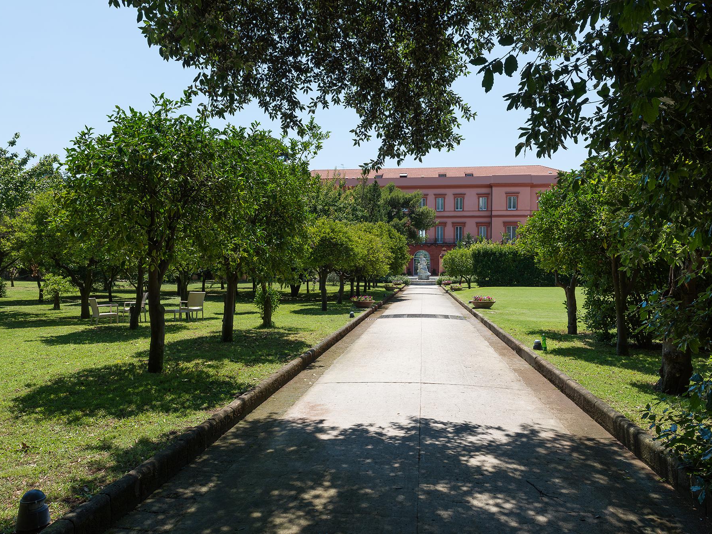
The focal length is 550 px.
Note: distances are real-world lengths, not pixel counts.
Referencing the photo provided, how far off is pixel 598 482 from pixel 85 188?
7.02m

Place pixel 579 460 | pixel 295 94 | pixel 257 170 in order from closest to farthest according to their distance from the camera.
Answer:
pixel 579 460, pixel 295 94, pixel 257 170

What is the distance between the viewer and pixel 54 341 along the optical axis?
12557mm

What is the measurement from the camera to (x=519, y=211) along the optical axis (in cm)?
7182

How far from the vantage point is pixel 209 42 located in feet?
22.8

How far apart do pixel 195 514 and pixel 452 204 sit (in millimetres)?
72028

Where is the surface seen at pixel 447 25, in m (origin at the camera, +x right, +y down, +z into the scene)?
(1.36, -3.59, 8.26)

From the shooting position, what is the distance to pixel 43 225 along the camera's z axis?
18.5 m

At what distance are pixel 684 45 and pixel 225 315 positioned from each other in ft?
35.9

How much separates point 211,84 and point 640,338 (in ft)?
32.7

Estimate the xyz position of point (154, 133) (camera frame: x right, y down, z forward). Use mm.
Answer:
(-2804, -1850, 7648)

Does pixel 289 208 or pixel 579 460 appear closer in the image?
pixel 579 460

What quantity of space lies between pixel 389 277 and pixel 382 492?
53.3 metres

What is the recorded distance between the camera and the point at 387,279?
55762 mm

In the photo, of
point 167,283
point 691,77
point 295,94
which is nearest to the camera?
point 691,77

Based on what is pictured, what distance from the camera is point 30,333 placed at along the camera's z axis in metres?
14.2

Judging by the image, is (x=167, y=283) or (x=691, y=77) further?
(x=167, y=283)

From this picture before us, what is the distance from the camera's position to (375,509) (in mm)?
3845

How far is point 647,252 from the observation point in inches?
194

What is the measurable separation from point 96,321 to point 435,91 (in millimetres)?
13692

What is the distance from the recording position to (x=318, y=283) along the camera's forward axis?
5540 centimetres

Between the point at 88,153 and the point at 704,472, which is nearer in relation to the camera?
the point at 704,472

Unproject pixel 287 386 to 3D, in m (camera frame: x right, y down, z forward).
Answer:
(-1.05, 1.81, 8.40)
